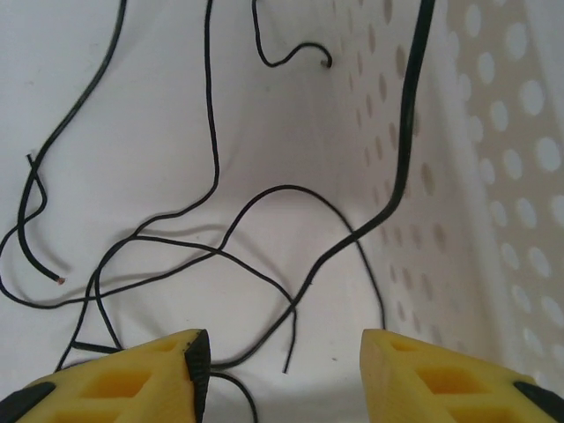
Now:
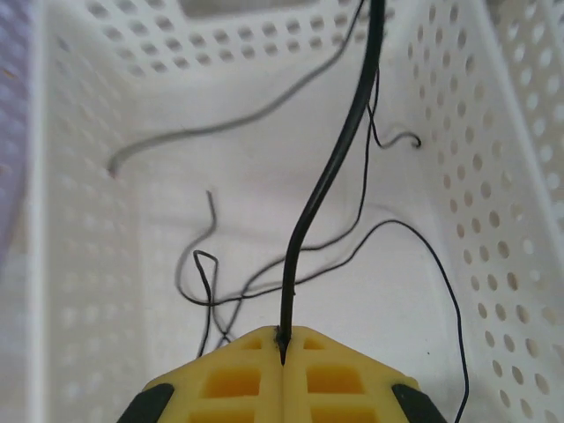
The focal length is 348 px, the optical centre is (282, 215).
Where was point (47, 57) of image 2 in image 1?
out of view
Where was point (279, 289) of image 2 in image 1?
[141, 286]
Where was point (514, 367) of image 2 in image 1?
hidden
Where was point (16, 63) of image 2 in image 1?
out of view
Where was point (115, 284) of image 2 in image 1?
out of view
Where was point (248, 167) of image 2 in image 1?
[75, 126]
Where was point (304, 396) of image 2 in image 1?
on the gripper
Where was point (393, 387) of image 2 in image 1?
on the gripper
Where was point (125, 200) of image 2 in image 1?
out of view
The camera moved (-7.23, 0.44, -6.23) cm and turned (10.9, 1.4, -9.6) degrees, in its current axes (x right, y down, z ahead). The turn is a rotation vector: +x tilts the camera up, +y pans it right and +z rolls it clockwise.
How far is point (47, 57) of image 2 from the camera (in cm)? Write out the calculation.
Match in image 1: out of view, so can't triangulate
Depth by eye ≈ 16.1 cm
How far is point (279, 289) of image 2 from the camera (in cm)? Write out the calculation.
Match in image 1: (141, 286)
Lens distortion: small
With the camera's turn undone = (141, 286) rotated by (-10.9, -1.4, 9.6) degrees = (107, 332)
Disparity in x = 107 - 279 = -172 px
Pixels from centre = 107 - 282 = -175 px
Depth = (focal length × move right - pixels from centre × move ahead) / disparity = (348 × (-7.23) - (-175) × (-6.23)) / (-172) = (-2516.04 - 1090.25) / (-172) = -3606.29 / (-172) = 21.0 cm
